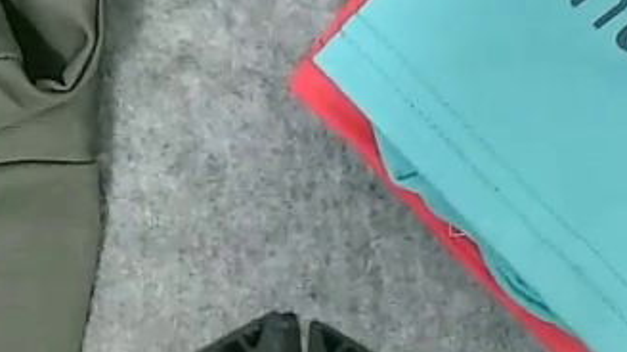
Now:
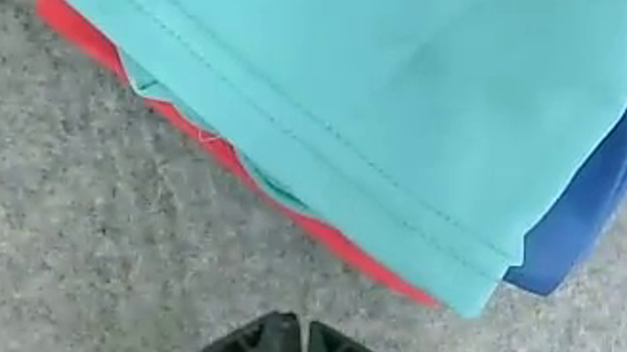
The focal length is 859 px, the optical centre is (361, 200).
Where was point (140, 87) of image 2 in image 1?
[398, 176]
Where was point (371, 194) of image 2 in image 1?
[619, 310]
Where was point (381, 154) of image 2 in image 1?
out of view
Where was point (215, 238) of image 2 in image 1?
[415, 314]
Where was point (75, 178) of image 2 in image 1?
[294, 243]
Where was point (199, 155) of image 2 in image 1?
[411, 234]
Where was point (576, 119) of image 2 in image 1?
out of view
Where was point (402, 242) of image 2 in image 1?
out of view
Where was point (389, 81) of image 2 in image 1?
out of view
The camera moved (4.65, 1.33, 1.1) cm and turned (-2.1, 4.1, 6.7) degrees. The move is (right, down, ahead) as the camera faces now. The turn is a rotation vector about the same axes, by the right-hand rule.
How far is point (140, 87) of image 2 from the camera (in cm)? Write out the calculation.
Match in image 1: (398, 176)
Lens distortion: small
With the camera's turn undone = (398, 176) rotated by (2.1, -4.1, -6.7) degrees = (332, 144)
Disparity in x = 332 - 140 = 192 px
Pixels from centre = 332 - 361 = -29 px
Depth = (focal length × move right - pixels from centre × move ahead) / disparity = (859 × 4.65 - (-29) × 1.1) / 192 = (3994.35 - (-31.9)) / 192 = 4026.25 / 192 = 21.0 cm
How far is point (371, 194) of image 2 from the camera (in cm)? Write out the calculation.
Match in image 1: (619, 310)
Lens distortion: small
With the camera's turn undone = (619, 310) rotated by (2.1, -4.1, -6.7) degrees = (562, 250)
Disparity in x = 562 - 371 = 191 px
Pixels from centre = 562 - 361 = 201 px
Depth = (focal length × move right - pixels from centre × move ahead) / disparity = (859 × 4.65 - 201 × 1.1) / 191 = (3994.35 - 221.1) / 191 = 3773.25 / 191 = 19.8 cm
